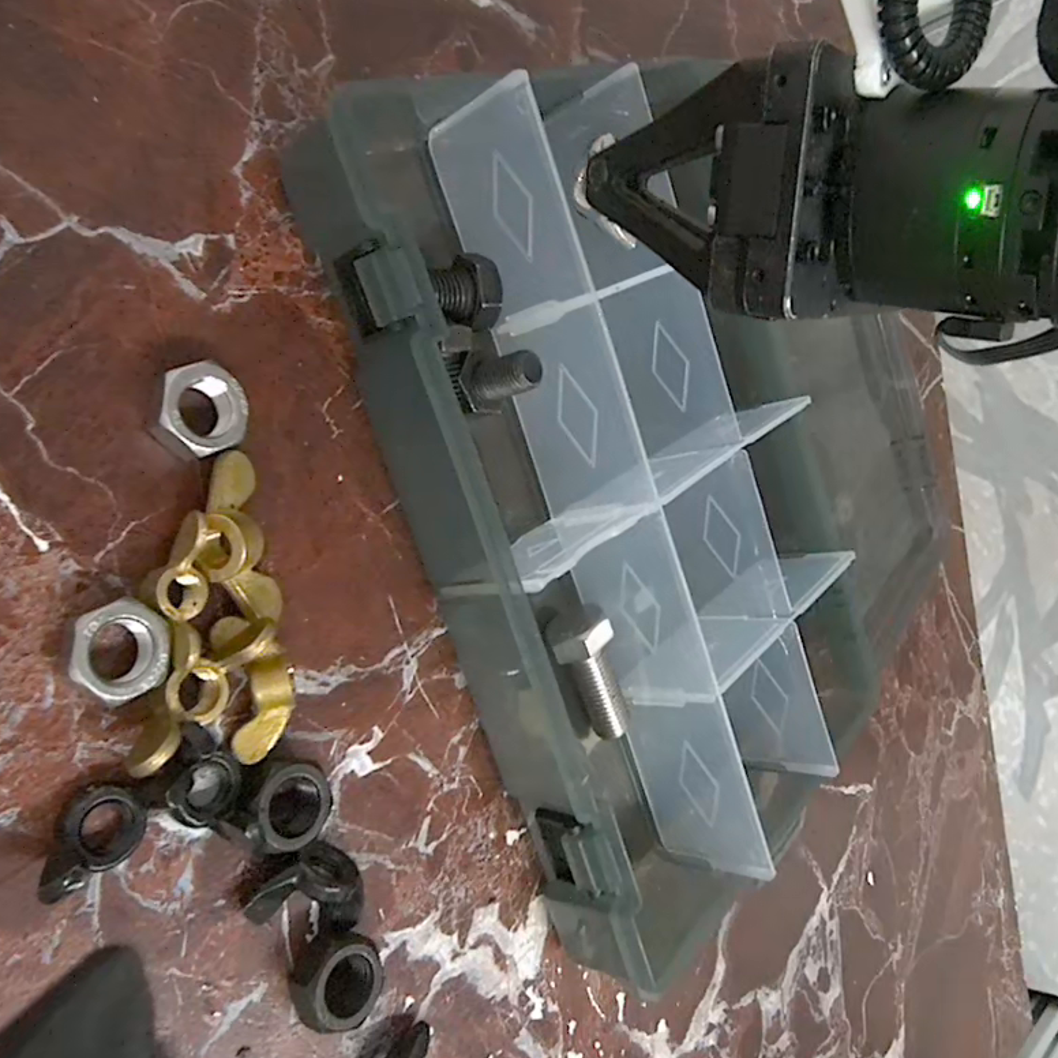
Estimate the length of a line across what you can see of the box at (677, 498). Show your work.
True span ~ 30.0 cm
Endpoints: (524, 71), (794, 825)
Apparent span = sqrt((794 - 524)**2 + (825 - 71)**2) = 801 px
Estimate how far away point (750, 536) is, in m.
0.388
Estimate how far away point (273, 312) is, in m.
0.292
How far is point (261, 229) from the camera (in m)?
0.292
